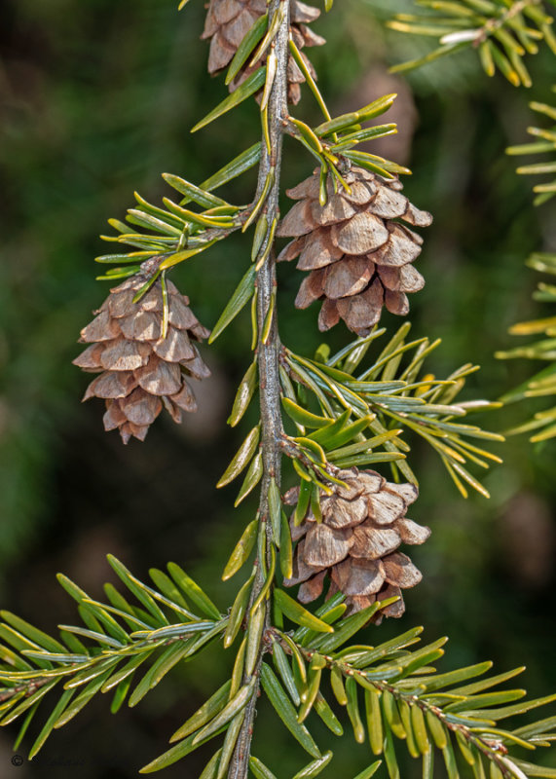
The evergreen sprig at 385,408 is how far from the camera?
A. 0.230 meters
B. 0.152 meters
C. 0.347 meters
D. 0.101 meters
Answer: B
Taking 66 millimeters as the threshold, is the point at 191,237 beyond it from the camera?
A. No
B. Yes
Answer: B
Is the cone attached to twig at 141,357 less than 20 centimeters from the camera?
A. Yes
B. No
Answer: A
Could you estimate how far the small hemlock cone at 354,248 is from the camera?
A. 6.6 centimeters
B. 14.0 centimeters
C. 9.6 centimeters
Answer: B
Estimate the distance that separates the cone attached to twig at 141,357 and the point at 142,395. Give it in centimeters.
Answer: 0.6 centimeters
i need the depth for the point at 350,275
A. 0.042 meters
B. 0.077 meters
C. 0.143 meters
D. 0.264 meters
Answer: C
